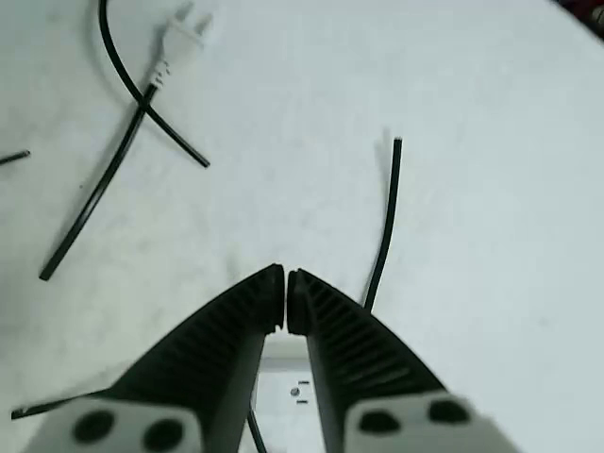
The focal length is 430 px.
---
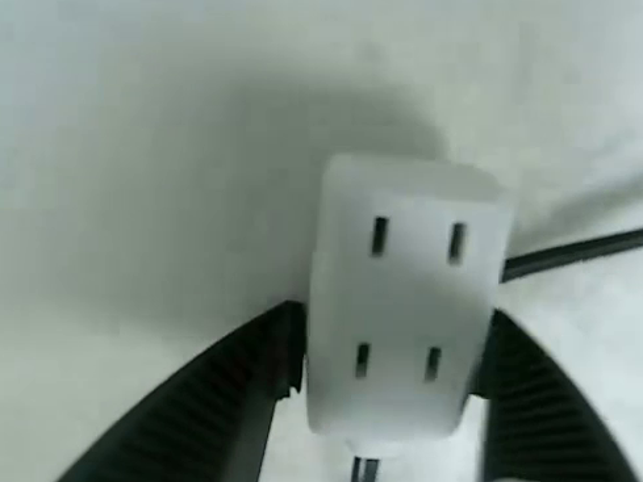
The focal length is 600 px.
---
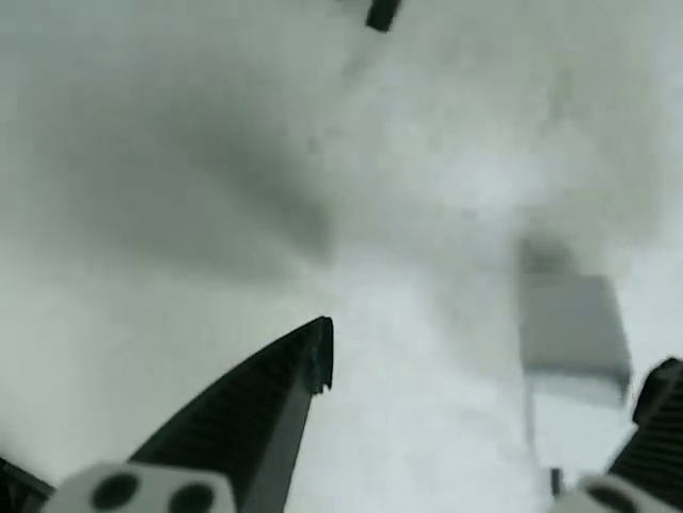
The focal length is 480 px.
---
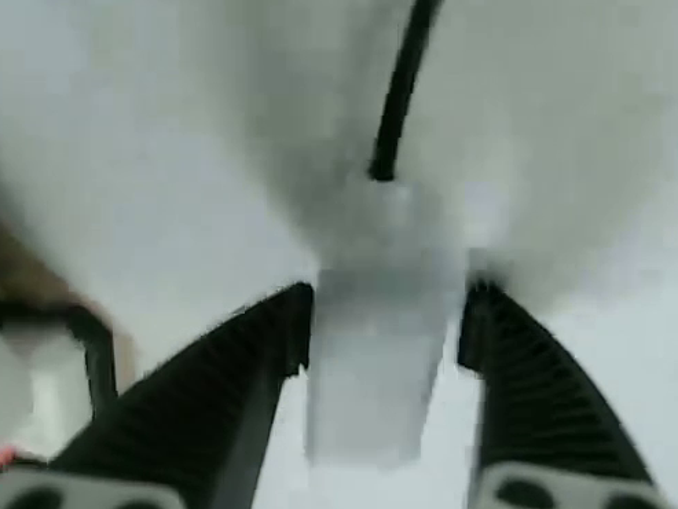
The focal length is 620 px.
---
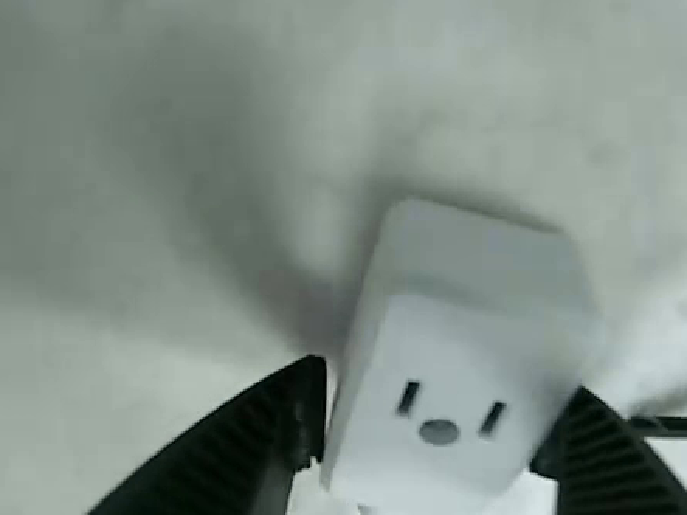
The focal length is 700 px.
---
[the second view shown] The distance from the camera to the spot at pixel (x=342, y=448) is 139 millimetres.
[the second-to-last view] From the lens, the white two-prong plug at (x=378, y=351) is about 123 millimetres away.
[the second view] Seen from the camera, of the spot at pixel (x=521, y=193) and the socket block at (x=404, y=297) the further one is the spot at pixel (x=521, y=193).
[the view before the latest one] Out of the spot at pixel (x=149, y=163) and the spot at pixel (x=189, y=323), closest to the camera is the spot at pixel (x=149, y=163).
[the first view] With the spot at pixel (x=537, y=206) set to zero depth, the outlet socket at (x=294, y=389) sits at -54 millimetres.
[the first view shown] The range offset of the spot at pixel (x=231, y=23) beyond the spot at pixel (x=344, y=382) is 172 millimetres.
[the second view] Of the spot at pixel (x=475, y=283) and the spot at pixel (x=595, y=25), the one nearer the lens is the spot at pixel (x=475, y=283).
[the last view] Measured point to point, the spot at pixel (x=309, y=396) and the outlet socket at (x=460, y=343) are 29 millimetres apart.
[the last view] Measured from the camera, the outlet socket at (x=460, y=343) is 105 millimetres away.
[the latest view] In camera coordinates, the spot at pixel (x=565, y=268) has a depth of 109 millimetres.
